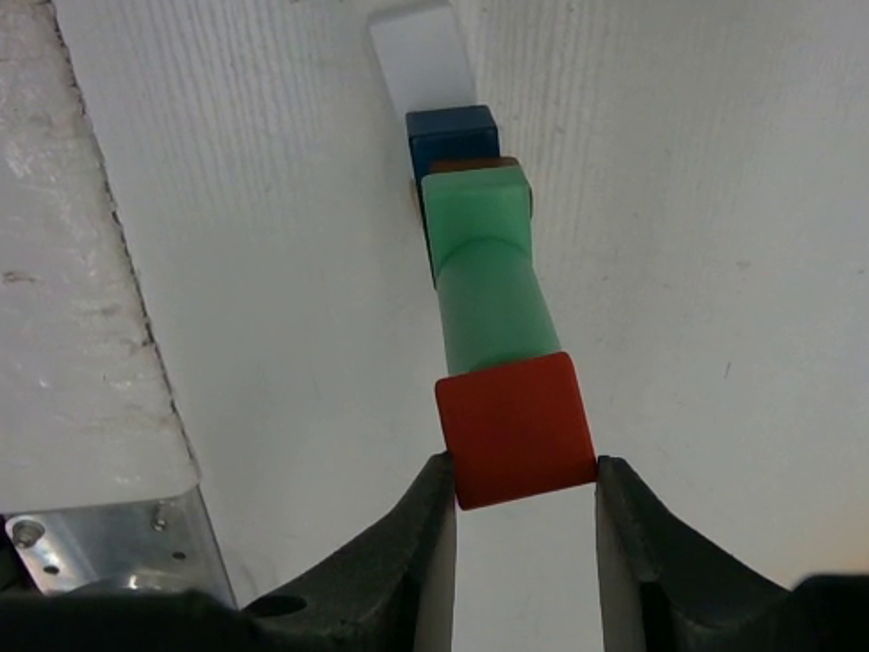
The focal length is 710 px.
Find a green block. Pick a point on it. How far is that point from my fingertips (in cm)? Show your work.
Where the fingertips would meet: at (534, 453), depth ≈ 14.9 cm
Green block: at (493, 304), depth ≈ 18.0 cm
Forward = object depth − fingertip depth = 18.0 − 14.9 = 3.1 cm
Right of the fingertips ≈ -1.1 cm
Down from the fingertips ≈ -3.4 cm
Straight-line distance = √(forward² + right² + down²) = √(3.1² + (-1.1)² + (-3.4)²) = 4.7 cm
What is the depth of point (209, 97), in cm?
24.3
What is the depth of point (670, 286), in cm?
32.3
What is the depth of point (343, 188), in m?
0.270
